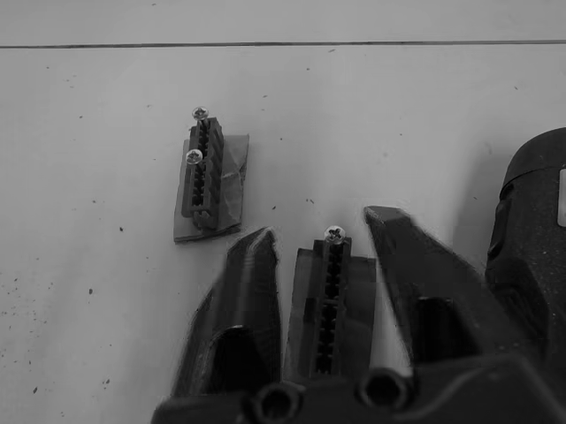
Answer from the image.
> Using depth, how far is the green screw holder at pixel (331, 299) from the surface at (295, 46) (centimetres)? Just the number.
12.6
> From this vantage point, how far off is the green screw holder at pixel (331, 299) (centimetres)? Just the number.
10.5
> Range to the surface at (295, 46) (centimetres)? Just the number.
16.9
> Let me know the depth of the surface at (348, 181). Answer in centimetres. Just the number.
13.6
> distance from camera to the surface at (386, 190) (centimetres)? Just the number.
13.4
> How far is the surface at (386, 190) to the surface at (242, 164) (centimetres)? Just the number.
5.8
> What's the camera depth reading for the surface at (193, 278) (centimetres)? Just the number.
11.9
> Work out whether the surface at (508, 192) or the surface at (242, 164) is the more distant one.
surface at (242, 164)
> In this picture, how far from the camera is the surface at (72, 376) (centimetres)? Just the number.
10.7
